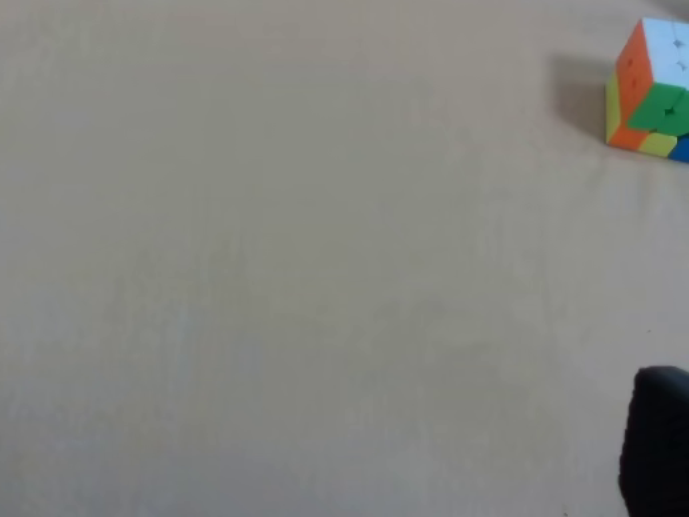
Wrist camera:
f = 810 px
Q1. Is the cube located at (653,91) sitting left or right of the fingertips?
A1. Right

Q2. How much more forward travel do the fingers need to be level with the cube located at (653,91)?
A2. 34.2 cm

